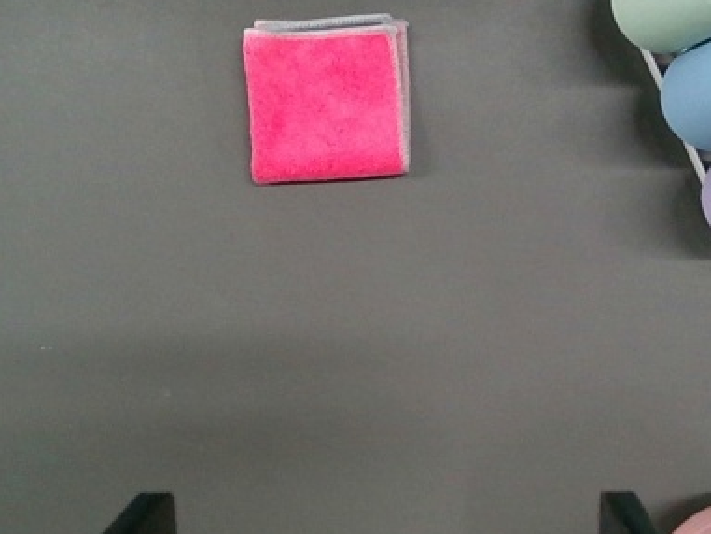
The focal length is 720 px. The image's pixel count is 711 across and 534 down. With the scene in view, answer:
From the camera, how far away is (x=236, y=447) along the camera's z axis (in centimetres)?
62.9

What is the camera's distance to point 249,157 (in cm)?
58.5

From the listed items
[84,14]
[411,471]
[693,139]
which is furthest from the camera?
[411,471]

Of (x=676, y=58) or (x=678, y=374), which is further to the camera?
(x=678, y=374)

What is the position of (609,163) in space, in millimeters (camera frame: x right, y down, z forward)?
(203, -83, 562)

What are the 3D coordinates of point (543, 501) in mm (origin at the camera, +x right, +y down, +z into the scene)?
(164, 204, 615)

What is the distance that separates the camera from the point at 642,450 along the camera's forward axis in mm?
600

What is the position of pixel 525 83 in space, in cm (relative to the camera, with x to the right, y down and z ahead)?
(13.4, -14.4, 55.6)

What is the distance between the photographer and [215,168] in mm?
589

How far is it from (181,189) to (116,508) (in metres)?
0.286

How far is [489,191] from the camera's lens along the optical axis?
573mm

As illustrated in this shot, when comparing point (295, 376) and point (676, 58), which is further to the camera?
point (295, 376)

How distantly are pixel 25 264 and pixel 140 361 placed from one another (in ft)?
0.401

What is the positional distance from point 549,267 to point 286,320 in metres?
0.221

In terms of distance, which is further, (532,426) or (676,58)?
(532,426)

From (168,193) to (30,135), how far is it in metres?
0.118

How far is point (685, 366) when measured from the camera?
1.918 feet

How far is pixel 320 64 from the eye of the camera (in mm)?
550

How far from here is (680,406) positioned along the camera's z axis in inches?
23.26

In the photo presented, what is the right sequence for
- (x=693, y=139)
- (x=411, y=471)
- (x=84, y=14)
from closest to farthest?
(x=693, y=139) → (x=84, y=14) → (x=411, y=471)

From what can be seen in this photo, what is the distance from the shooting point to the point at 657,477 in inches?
23.74

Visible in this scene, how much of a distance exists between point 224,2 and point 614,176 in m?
0.335

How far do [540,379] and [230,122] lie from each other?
0.329m
